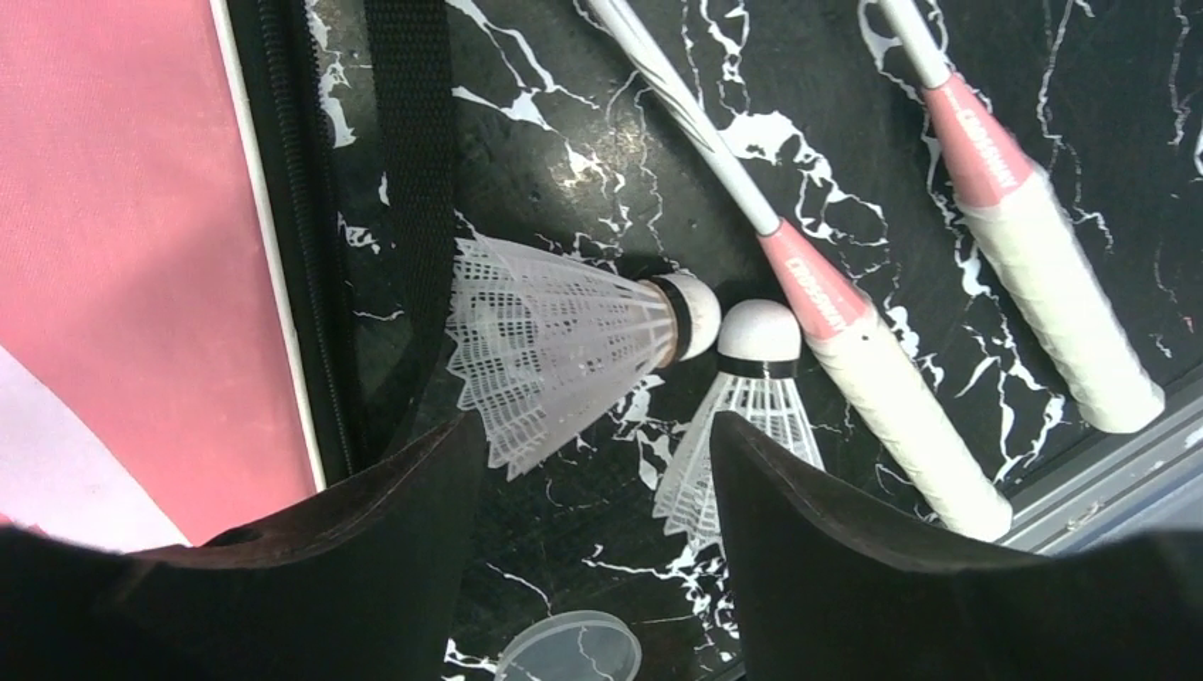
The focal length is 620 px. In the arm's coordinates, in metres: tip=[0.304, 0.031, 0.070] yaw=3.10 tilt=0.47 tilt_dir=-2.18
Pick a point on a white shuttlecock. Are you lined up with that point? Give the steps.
White shuttlecock: pixel (565, 329)
Spot straight below the gripper: (574, 382)
Offset right in the picture ≈ -0.001 m
Offset up in the picture ≈ 0.013 m
Picture right, in the arm's axes = (cos(yaw), sin(yaw)) = (cos(3.10), sin(3.10)) = (-0.999, 0.042)
Picture up, in the arm's axes = (-sin(yaw), cos(yaw)) = (-0.042, -0.999)
Move = offset right × picture right + offset up × picture up = -0.001 × (-0.999, 0.042) + 0.013 × (-0.042, -0.999) = (0.000, -0.013) m
Goal = tip + move = (0.304, 0.031) + (0.000, -0.013) = (0.304, 0.018) m
Distance to move = √(0.000² + (-0.013)²) = 0.013 m
Lined up (within 0.02 m)? 0.013 < 0.02, so yes
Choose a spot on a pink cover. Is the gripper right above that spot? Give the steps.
Pink cover: pixel (139, 318)
Spot straight below the gripper: (574, 382)
Offset right in the picture ≈ -0.103 m
Offset up in the picture ≈ 0.026 m
Picture right, in the arm's axes = (cos(yaw), sin(yaw)) = (cos(3.10), sin(3.10)) = (-0.999, 0.042)
Picture up, in the arm's axes = (-sin(yaw), cos(yaw)) = (-0.042, -0.999)
Move = offset right × picture right + offset up × picture up = -0.103 × (-0.999, 0.042) + 0.026 × (-0.042, -0.999) = (0.102, -0.030) m
Goal = tip + move = (0.304, 0.031) + (0.102, -0.030) = (0.406, 0.001) m
Distance to move = √(0.102² + (-0.030)²) = 0.106 m
Lined up (within 0.02 m)? 0.106 ≥ 0.02, so no
